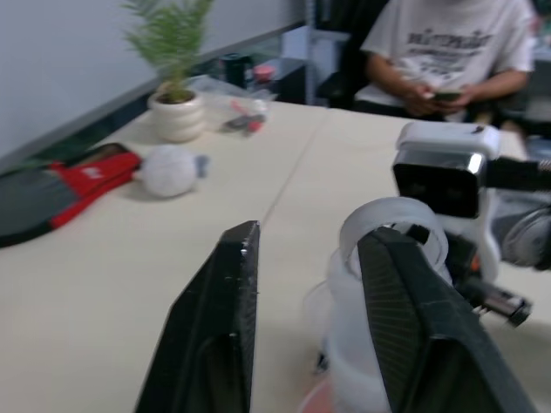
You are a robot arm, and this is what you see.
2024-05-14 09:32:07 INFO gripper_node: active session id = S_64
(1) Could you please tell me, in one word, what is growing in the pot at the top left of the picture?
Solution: Plant
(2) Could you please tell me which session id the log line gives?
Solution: The session id is S_64
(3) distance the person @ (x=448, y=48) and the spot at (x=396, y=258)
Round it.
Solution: Roughly 129 centimeters
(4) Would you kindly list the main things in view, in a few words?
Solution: Potted plant, racket case, white ball-like object, plastic bag, seated person, robot gripper, table
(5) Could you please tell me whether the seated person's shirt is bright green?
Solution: No, the shirt is white with dark printing.
